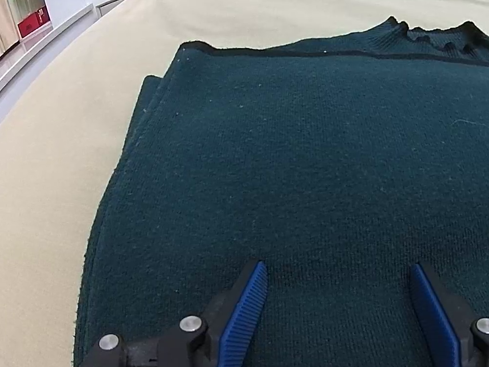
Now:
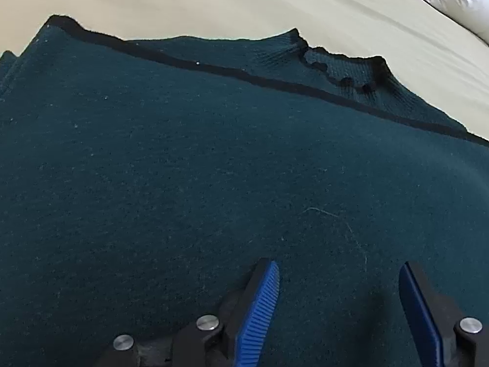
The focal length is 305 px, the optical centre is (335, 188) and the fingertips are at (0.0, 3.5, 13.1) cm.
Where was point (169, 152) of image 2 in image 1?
[330, 102]
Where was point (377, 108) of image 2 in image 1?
[482, 60]
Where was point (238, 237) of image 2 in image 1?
[403, 147]
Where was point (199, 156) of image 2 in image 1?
[358, 103]
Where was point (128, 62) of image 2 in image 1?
[268, 61]
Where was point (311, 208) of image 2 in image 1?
[458, 121]
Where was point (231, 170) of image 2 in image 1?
[385, 105]
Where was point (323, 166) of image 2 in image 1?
[456, 97]
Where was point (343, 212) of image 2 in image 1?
[484, 122]
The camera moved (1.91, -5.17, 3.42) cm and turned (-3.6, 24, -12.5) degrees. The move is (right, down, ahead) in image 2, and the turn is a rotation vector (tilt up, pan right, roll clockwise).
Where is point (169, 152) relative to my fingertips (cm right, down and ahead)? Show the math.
Same point in image 1: (330, 102)
Lens distortion: significant, but it mostly cancels in the depth
Corrected for the turn = (330, 102) rotated by (3.6, -24, 12.5) degrees = (217, 58)
Parallax in y = 58 - 152 = -94 px
Pixels from centre = 58 - 188 = -130 px
Depth = (focal length * move down - pixels from centre * move ahead) / parallax = (305 * (-5.17) - (-130) * 3.42) / (-94) = (-1576.85 - (-444.6)) / (-94) = -1132.25 / (-94) = 12.0 cm
Right of the camera ~ -7.3 cm
Down from the camera ~ -1.6 cm
From the fingertips = (right, down, depth) - fingertips = (-7.3, -1.6, 12.0) - (0.0, 3.5, 13.1) = (-7.3, -5.1, -1.1) cm
If I closed now, would that point be between the fingertips? no
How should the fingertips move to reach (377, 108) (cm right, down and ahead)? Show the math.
Same point in image 1: (482, 60)
Lens distortion: too large to triangulate
Estimated depth ~ 23.2 cm
Right of the camera ~ 3.3 cm
Down from the camera ~ -6.3 cm
From the fingertips = (right, down, depth) - fingertips = (3.3, -6.3, 23.2) - (0.0, 3.5, 13.1) = (3.3, -9.8, 10.1) cm
If I closed now, would that point be between the fingertips? no
